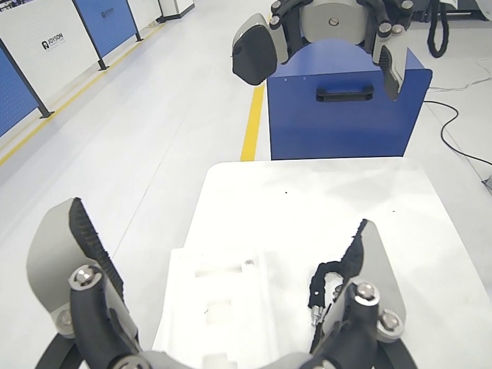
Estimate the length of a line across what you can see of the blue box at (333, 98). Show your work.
Real size ~ 40.7 cm
Opposite edges: (268, 100), (424, 96)
Size in the image = sqrt((424 - 268)**2 + (100 - 96)**2) = 156 px
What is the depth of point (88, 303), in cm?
7.6
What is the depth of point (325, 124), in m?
0.744
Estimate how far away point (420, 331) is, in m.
0.407
